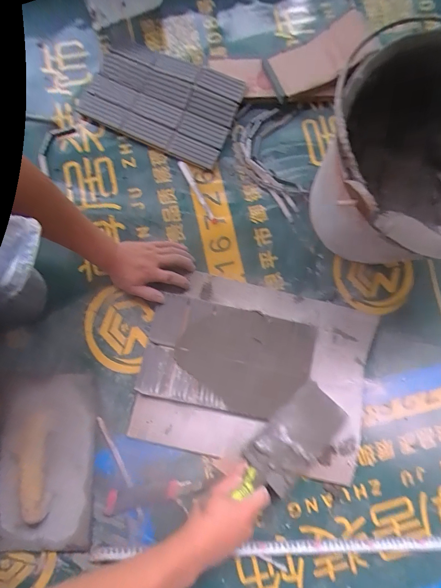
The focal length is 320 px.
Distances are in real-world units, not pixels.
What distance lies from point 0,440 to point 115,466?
0.662ft

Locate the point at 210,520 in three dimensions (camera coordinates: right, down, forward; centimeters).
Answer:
(-1.3, 30.4, 43.5)

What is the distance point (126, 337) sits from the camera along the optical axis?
1.983 ft

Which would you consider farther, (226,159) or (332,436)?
(226,159)

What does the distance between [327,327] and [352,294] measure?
9.2 cm

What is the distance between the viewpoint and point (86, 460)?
0.56 metres

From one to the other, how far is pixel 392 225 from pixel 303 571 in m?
0.61

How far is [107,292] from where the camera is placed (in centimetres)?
60.9

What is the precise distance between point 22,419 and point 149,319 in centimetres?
27.6

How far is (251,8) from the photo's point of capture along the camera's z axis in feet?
2.22

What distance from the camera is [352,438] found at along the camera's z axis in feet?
1.95

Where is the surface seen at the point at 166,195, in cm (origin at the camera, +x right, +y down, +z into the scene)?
(-10.5, -19.2, 63.2)

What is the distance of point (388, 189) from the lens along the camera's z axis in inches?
21.54

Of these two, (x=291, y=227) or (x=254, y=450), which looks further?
(x=291, y=227)

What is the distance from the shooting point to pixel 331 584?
1.881ft

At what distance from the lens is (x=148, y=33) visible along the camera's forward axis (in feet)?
2.20

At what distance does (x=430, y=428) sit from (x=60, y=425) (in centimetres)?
68.5

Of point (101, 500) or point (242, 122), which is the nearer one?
point (101, 500)

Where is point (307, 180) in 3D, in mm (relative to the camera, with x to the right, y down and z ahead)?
(174, -226, 649)

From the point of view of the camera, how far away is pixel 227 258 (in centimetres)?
62.9

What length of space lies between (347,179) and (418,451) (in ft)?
1.76
